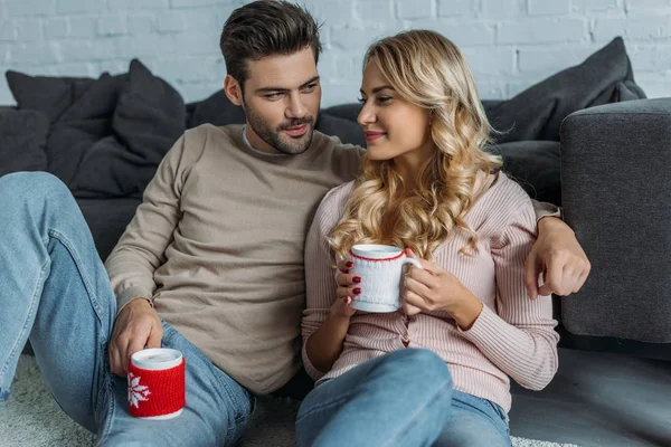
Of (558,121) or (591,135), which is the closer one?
(591,135)

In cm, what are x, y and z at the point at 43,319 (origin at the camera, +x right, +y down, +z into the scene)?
(-50, 16, 135)

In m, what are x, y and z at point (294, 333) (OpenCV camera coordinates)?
(-0.08, 0.21, 1.52)

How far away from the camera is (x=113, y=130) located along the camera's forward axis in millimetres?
2609

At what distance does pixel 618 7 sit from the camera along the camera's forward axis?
225cm

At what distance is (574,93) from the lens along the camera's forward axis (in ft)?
6.51

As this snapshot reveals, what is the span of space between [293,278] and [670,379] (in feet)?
3.48

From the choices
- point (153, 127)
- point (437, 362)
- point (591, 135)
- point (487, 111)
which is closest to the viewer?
point (437, 362)

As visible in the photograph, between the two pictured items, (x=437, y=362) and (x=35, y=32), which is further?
(x=35, y=32)

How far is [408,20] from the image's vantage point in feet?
8.21

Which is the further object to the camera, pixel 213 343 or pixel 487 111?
pixel 487 111

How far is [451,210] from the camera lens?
52.7 inches

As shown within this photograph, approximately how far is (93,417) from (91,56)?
1993mm

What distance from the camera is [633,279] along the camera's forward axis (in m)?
1.42

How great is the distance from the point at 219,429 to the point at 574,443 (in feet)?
2.50

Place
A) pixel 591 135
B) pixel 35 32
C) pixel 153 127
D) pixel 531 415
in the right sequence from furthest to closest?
pixel 35 32
pixel 153 127
pixel 531 415
pixel 591 135

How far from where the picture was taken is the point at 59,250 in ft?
4.34

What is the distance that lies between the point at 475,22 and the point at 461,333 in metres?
1.41

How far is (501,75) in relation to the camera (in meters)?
2.44

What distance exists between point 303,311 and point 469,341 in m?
0.33

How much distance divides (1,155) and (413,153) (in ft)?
5.43

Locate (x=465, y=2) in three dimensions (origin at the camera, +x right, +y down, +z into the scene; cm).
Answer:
(40, -68, 242)

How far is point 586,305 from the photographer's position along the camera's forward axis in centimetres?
148
